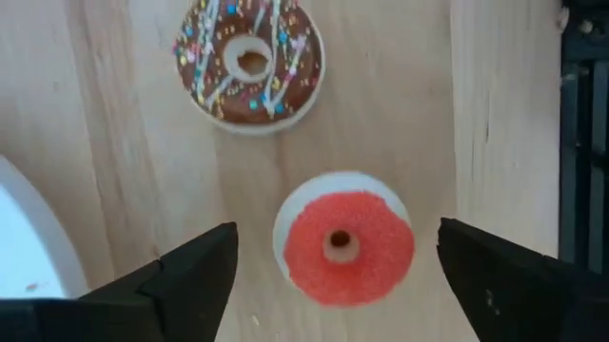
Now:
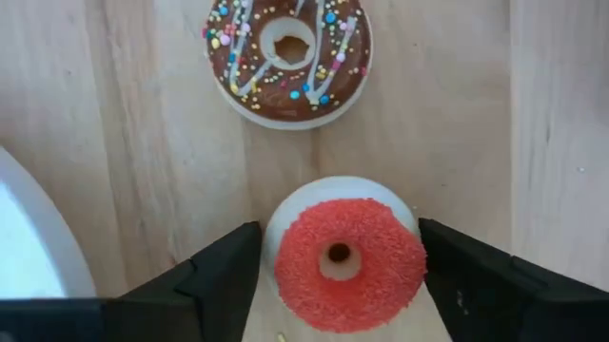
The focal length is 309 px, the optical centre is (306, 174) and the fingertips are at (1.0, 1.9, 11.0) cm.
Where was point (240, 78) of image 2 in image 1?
[205, 91]
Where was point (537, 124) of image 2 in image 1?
[477, 124]
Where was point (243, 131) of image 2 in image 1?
[214, 136]
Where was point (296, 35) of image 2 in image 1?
[256, 51]
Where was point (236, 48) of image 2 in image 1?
[201, 65]
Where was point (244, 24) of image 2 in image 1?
[207, 43]
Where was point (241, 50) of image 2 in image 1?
[205, 67]
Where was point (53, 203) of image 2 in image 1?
[47, 203]
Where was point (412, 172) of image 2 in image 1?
[367, 167]
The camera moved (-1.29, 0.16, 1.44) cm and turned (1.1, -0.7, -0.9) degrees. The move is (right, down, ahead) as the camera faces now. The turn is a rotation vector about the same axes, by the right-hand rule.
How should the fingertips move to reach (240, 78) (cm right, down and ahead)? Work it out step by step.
In image 1: (205, 91)
Lens distortion: small
Without the rotation = (205, 91) rotated by (-1.1, 0.7, 0.9) degrees = (211, 96)
Parallax in x = 211 - 240 = -29 px
Pixels from centre = 211 - 306 = -95 px
Depth = (focal length * move right - pixels from centre * move ahead) / parallax = (309 * (-1.29) - (-95) * 1.44) / (-29) = (-398.61 - (-136.8)) / (-29) = -261.81 / (-29) = 9.0 cm
Right of the camera = (x - centre x) * depth / focal length = (240 - 306) * 9.0 / 309 = -1.9 cm
Down from the camera = (y - centre y) * depth / focal length = (78 - 174) * 9.0 / 309 = -2.8 cm
From the fingertips = (right, down, depth) - fingertips = (-1.9, -2.8, 9.0) - (1.0, 1.9, 11.0) = (-2.9, -4.7, -2.0) cm
Would closing now pinch that exact spot? no
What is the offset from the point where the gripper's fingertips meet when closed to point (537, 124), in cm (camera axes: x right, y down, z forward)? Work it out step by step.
In image 1: (477, 124)
Lens distortion: small
Without the rotation = (477, 124) rotated by (-1.1, 0.7, 0.9) degrees = (482, 132)
Parallax in x = 482 - 537 = -55 px
Pixels from centre = 482 - 306 = 176 px
Depth = (focal length * move right - pixels from centre * move ahead) / parallax = (309 * (-1.29) - 176 * 1.44) / (-55) = (-398.61 - 253.44) / (-55) = -652.05 / (-55) = 11.9 cm
Right of the camera = (x - centre x) * depth / focal length = (537 - 306) * 11.9 / 309 = 8.9 cm
Down from the camera = (y - centre y) * depth / focal length = (124 - 174) * 11.9 / 309 = -1.9 cm
From the fingertips = (right, down, depth) - fingertips = (8.9, -1.9, 11.9) - (1.0, 1.9, 11.0) = (7.9, -3.8, 0.9) cm
Would closing now pinch that exact spot? no
